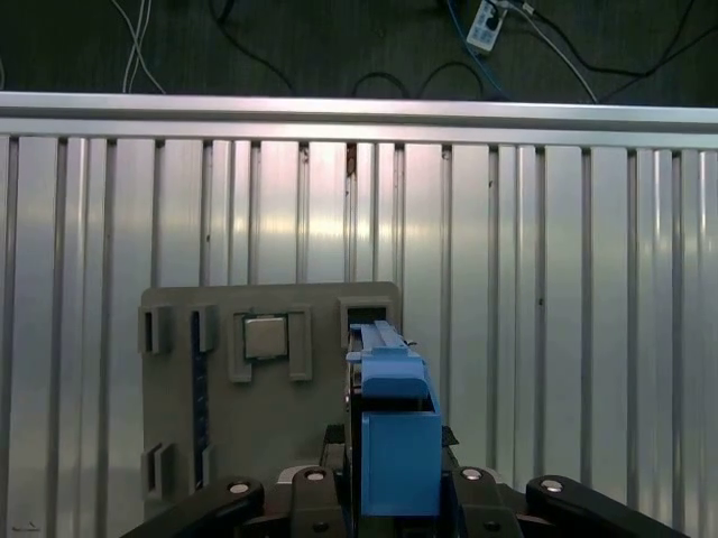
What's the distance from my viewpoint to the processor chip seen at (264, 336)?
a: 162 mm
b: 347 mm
b
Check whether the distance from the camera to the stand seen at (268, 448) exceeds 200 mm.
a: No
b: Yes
b
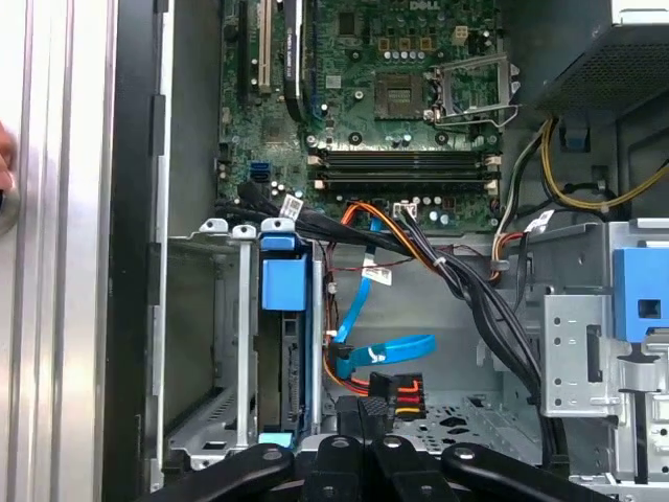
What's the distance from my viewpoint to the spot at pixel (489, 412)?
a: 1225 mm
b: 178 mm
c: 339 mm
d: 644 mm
c
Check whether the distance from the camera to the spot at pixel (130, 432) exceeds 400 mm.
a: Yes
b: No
b
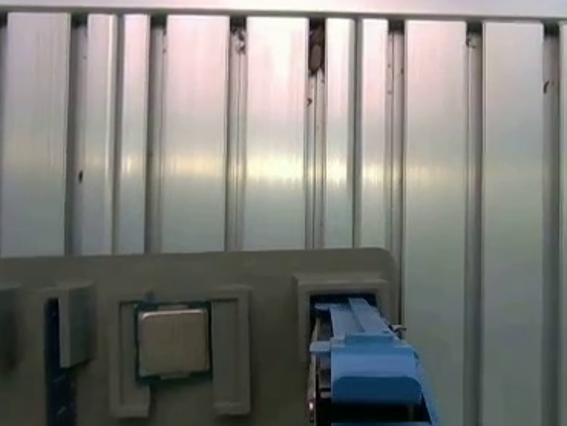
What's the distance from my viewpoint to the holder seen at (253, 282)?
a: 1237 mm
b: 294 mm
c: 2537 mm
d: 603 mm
b
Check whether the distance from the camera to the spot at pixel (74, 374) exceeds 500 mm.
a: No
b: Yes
a
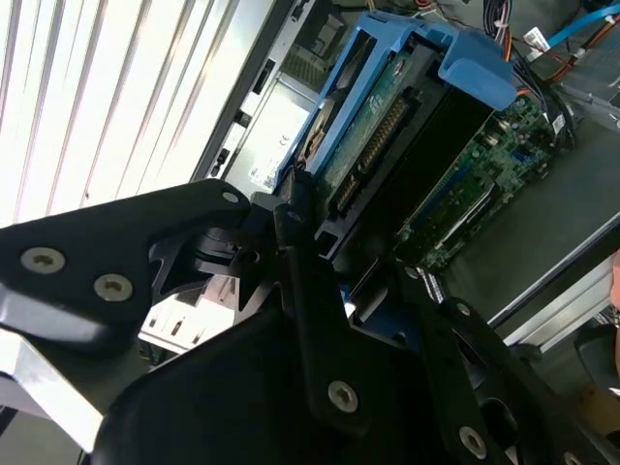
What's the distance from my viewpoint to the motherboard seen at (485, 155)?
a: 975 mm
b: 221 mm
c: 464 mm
c
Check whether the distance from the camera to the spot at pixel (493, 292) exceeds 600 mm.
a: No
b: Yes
a
